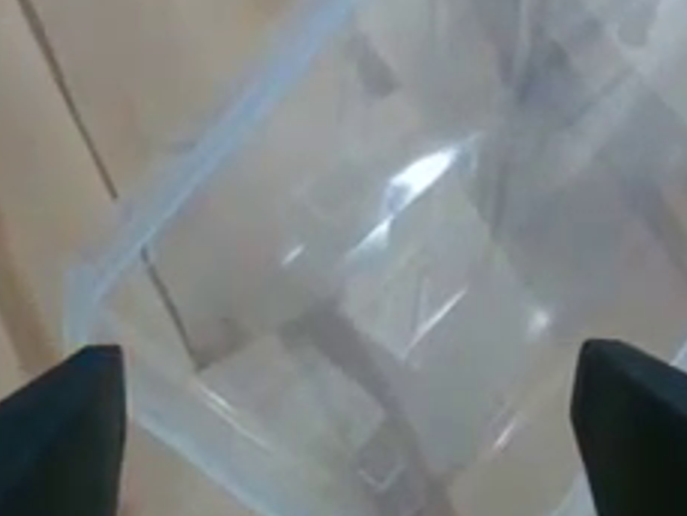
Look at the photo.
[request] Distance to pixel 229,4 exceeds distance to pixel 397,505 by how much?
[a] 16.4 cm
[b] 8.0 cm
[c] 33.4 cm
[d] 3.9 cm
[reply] d
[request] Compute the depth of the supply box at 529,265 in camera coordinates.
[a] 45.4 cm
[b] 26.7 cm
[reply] b
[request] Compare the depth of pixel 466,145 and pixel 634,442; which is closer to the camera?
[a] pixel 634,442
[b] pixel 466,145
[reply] a
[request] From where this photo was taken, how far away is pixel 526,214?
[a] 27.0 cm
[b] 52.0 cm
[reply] a
